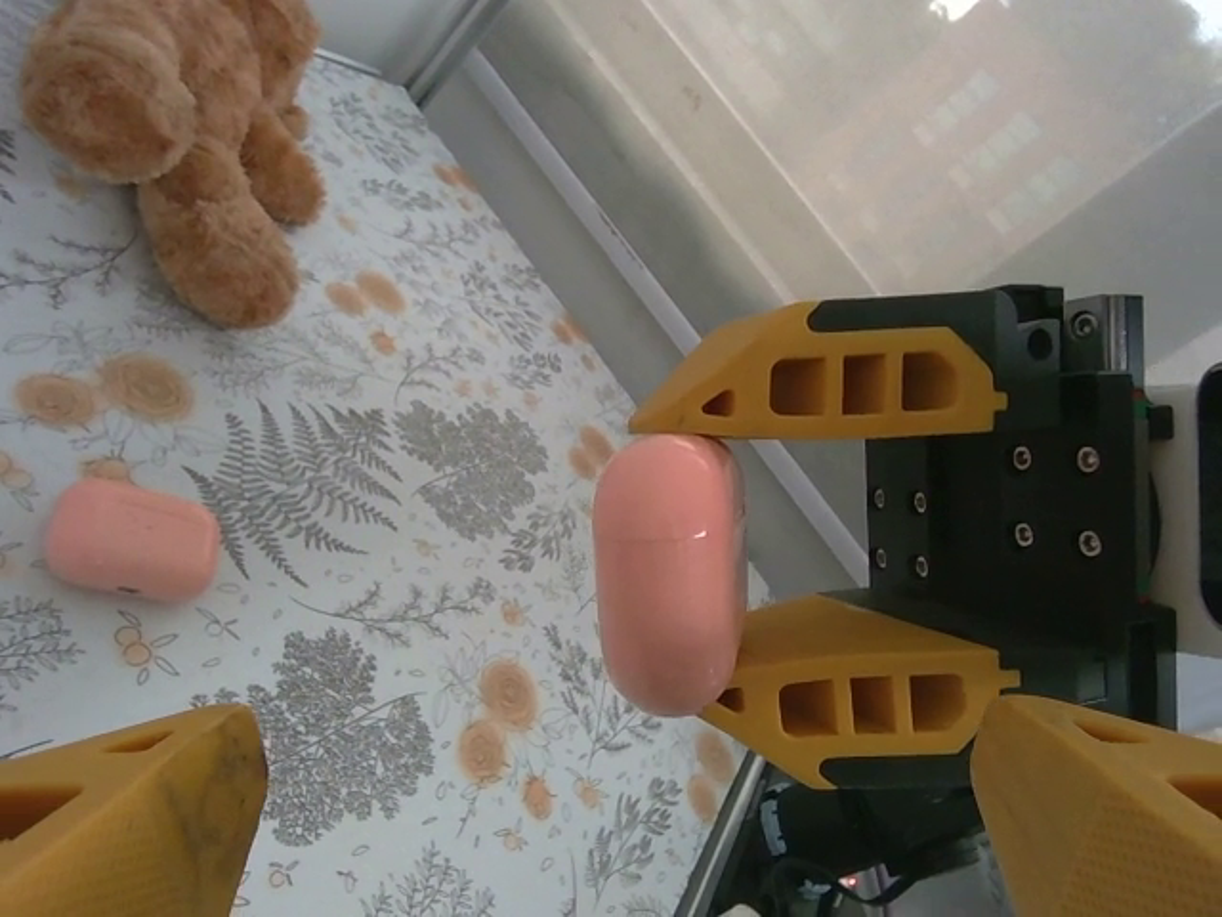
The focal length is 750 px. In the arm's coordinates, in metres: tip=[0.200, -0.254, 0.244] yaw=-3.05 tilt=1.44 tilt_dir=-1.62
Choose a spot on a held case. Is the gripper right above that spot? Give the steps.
Held case: at (667, 574)
Spot straight below the gripper: below the image
Offset right in the image ≈ 0.001 m
Offset up in the image ≈ 0.022 m
Image right, in the arm's axes = (cos(yaw), sin(yaw)) = (cos(-3.05), sin(-3.05)) = (-0.996, -0.091)
Image up, in the arm's axes = (-sin(yaw), cos(yaw)) = (0.091, -0.996)
Move = offset right × image right + offset up × image up = 0.001 × (-0.996, -0.091) + 0.022 × (0.091, -0.996) = (0.001, -0.022) m
Target = tip + move = (0.200, -0.254) + (0.001, -0.022) = (0.201, -0.276) m
Length of the move = √(0.001² + (-0.022)²) = 0.022 m
Lined up (within 0.02 m)? 0.022 ≥ 0.02, so no
